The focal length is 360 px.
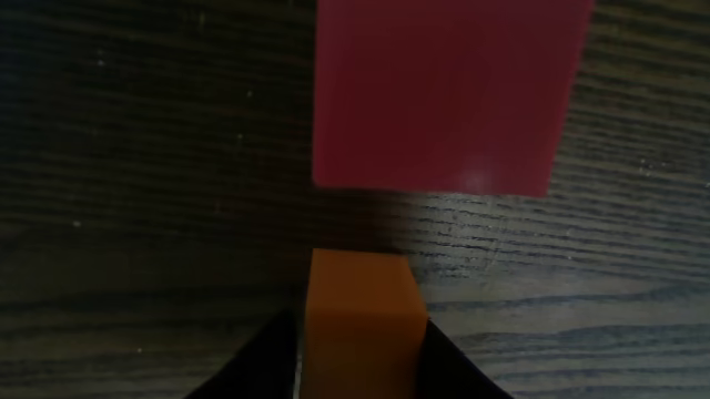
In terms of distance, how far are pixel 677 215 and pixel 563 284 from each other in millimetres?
35

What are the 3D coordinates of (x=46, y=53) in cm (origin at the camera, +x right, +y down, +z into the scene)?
(-6.7, -3.3, 7.9)

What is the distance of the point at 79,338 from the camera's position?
0.337ft

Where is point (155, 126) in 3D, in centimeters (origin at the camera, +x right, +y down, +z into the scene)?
(-4.5, -1.7, 8.5)

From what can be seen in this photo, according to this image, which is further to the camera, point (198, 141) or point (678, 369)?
point (678, 369)

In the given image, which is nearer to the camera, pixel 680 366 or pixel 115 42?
pixel 115 42

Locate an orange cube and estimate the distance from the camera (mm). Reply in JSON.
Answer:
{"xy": [364, 316], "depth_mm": 73}

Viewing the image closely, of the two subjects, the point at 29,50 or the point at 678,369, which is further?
the point at 678,369

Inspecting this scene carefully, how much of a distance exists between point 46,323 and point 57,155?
0.164 ft

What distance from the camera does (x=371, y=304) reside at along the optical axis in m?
0.08

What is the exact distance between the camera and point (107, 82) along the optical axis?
0.08m

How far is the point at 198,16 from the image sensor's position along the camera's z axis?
7.8cm

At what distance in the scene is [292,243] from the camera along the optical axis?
0.315ft

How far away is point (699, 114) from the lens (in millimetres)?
90

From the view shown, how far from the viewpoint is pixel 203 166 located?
0.291 ft

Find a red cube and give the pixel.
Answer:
[450,94]

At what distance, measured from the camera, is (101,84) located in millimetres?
82

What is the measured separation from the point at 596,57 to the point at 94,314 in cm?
14.7

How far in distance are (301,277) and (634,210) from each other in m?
0.09
